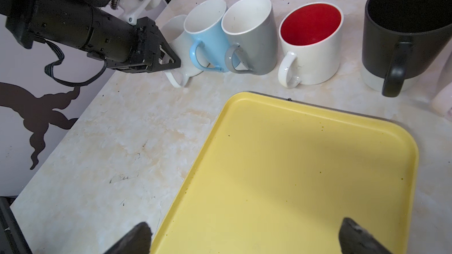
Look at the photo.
Question: Of the white mug seen at (310, 28) and the black mug seen at (416, 10), which one is farther from the camera?
Answer: white mug

Question: From this photo, how wide is the white mug seen at (310, 28), in inches? Just the number.
Answer: 3.2

Question: From where this photo was taken, how far away is the pale mug seen at (178, 38), in inches? Just the number.
Answer: 13.7

Question: how far is the yellow tray seen at (294, 166) from the light blue mug seen at (203, 20) in real life
(in inches) Just the number.
Answer: 11.7

